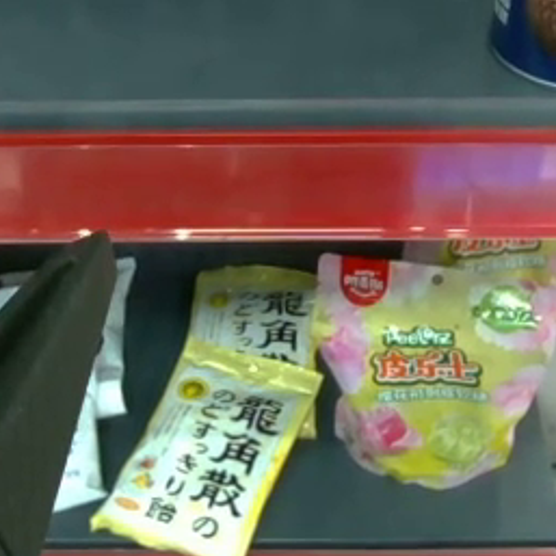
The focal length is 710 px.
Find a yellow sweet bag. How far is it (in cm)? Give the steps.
Pixel: (193, 485)
Edges: (164, 548), (249, 356)
Apparent size = √((249 − 164)² + (548 − 356)²) = 210 px
Actual size ≈ 18.1 cm
Depth = focal length × actual size ÷ apparent size = 710 × 18.1 ÷ 210 = 61.2 cm
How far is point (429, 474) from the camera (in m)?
0.590
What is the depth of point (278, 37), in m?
0.276
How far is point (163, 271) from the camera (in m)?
0.757
